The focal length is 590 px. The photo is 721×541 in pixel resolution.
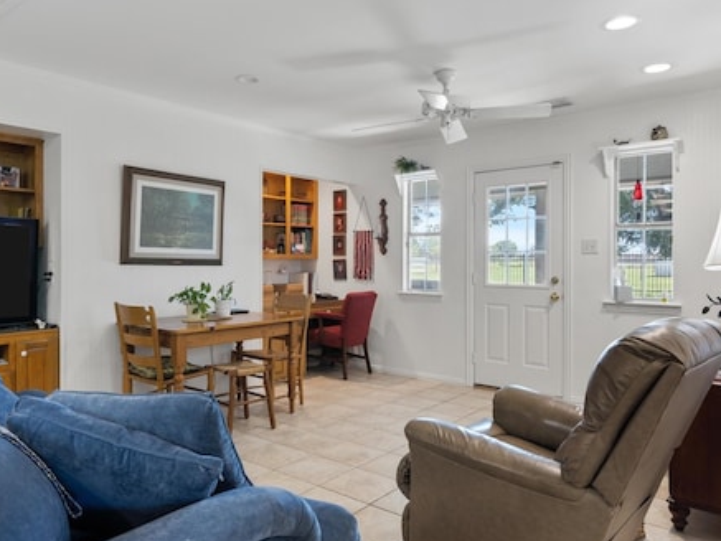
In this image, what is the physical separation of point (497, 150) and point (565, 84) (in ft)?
4.14

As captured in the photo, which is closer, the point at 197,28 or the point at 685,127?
the point at 197,28

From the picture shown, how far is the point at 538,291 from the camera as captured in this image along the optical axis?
5.30 meters

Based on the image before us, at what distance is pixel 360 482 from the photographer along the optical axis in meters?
3.24

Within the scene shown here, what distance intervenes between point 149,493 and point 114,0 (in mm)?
2471

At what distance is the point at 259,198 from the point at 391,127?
1392 mm

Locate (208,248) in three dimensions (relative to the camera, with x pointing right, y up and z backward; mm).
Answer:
(-1298, 192, -4889)

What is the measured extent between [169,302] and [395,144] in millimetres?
2946

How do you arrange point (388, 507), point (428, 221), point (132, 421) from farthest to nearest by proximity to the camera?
point (428, 221) > point (388, 507) > point (132, 421)

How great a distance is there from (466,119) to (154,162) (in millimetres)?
2370

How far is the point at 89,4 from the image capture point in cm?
276

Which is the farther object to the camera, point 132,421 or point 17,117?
point 17,117

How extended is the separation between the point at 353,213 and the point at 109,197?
3.07 m

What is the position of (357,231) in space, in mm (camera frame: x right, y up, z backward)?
(-51, 440, -6598)

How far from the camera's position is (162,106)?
451 centimetres

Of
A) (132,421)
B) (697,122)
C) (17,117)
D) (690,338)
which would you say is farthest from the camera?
(697,122)

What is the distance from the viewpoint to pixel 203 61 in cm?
361

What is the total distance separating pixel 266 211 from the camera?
683cm

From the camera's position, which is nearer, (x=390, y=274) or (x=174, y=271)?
(x=174, y=271)

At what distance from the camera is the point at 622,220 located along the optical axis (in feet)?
16.1

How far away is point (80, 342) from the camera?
158 inches

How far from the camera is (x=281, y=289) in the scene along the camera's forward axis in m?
6.80

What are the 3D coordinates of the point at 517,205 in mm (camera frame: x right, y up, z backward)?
(1400, 593, -5421)
